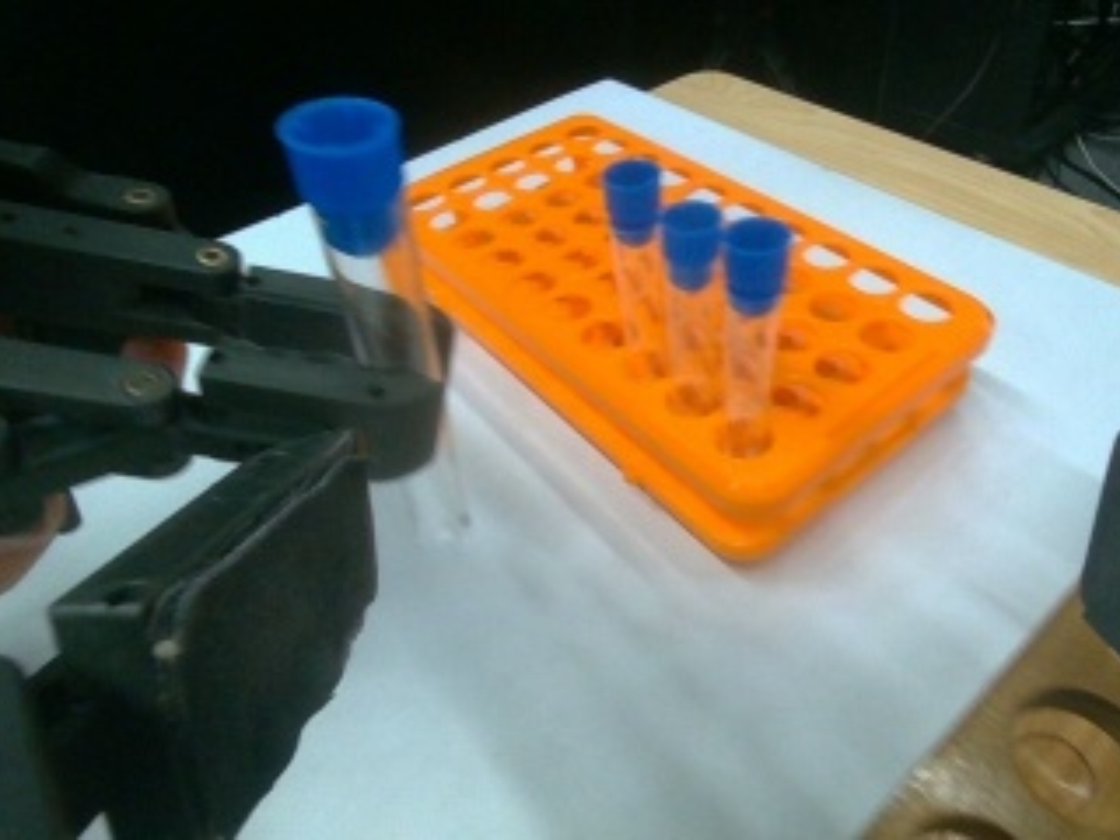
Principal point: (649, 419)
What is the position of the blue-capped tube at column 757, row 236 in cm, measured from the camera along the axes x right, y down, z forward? [2.5, -4.3, 17.8]
